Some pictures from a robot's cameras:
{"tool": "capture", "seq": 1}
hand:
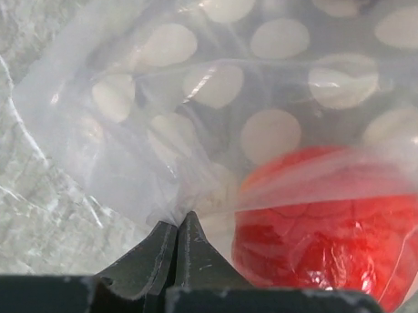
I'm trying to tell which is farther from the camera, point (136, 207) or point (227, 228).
Point (136, 207).
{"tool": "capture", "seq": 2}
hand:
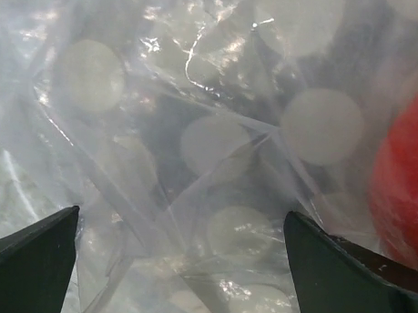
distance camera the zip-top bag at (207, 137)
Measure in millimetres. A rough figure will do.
147 millimeters.
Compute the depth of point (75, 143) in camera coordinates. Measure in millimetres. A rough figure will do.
159 millimeters.
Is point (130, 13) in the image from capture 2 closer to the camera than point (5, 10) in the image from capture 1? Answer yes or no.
Yes.
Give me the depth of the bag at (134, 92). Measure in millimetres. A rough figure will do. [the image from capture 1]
218 millimeters.
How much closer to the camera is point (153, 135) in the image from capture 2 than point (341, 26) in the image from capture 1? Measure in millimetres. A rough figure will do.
64 millimeters.
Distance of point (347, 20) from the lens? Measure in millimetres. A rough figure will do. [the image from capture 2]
125 millimeters.
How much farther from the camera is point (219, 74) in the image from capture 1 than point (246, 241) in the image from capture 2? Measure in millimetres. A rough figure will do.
58 millimeters.
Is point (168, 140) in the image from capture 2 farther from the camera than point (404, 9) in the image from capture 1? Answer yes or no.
No.
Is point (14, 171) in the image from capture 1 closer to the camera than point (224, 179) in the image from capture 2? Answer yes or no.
No.
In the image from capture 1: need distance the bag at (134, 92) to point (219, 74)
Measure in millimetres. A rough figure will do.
53 millimeters.
